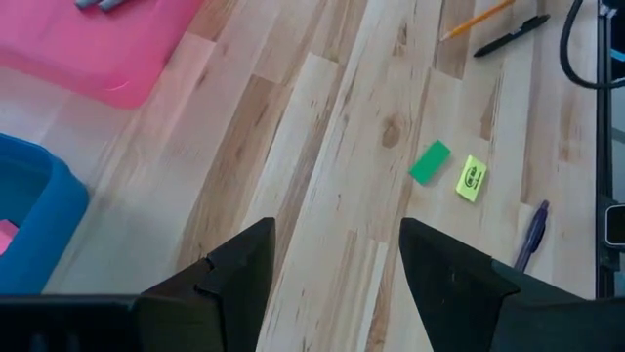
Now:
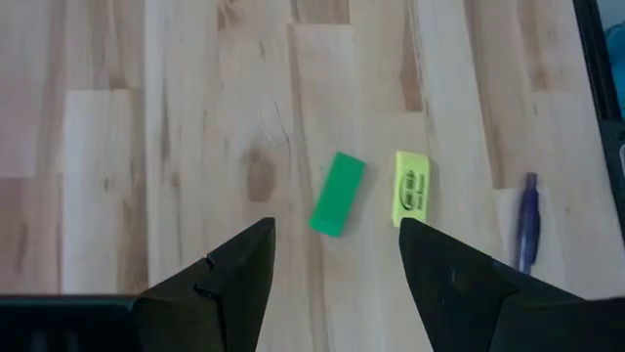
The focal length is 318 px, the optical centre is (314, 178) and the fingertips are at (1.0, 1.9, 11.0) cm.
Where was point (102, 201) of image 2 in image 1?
[307, 111]
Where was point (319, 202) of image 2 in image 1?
[418, 162]
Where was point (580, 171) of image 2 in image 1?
[577, 215]
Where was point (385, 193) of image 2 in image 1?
[456, 173]
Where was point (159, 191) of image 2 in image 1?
[337, 118]
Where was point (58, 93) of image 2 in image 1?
[304, 52]
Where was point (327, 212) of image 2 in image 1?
[421, 169]
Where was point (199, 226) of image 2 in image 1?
[352, 144]
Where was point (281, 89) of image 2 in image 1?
[415, 97]
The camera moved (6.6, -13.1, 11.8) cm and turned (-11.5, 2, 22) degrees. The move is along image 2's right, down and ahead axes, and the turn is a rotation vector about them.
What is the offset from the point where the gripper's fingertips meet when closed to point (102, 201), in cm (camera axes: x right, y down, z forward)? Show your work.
Match in image 1: (307, 111)
Lens distortion: small
Without the rotation = (307, 111) rotated by (11.5, -2, -22) degrees = (256, 52)
Disparity in x = 256 - 102 = 154 px
Pixels from centre = 256 - 314 = -58 px
Depth = (focal length * move right - pixels from centre * move ahead) / disparity = (318 * 6.6 - (-58) * 11.8) / 154 = (2098.8 - (-684.4)) / 154 = 2783.2 / 154 = 18.1 cm
Right of the camera ~ -12.3 cm
Down from the camera ~ 1.3 cm
Offset = (right, down, depth) - fingertips = (-12.3, 1.3, 18.1) - (1.0, 1.9, 11.0) = (-13.3, -0.6, 7.1) cm
Would closing now pinch that exact spot? no
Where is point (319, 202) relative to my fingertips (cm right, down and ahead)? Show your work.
Match in image 1: (418, 162)
Lens distortion: small
Without the rotation = (418, 162) rotated by (11.5, -2, -22) degrees = (384, 61)
Disparity in y = 61 - 202 = -141 px
Pixels from centre = 61 - 178 = -117 px
Depth = (focal length * move down - pixels from centre * move ahead) / disparity = (318 * (-13.1) - (-117) * 11.8) / (-141) = (-4165.8 - (-1380.6)) / (-141) = -2785.2 / (-141) = 19.8 cm
Right of the camera = (x - centre x) * depth / focal length = (319 - 314) * 19.8 / 318 = 0.3 cm
Down from the camera = (y - centre y) * depth / focal length = (202 - 178) * 19.8 / 318 = 1.5 cm
Offset = (right, down, depth) - fingertips = (0.3, 1.5, 19.8) - (1.0, 1.9, 11.0) = (-0.7, -0.4, 8.8) cm
Would closing now pinch that exact spot? no
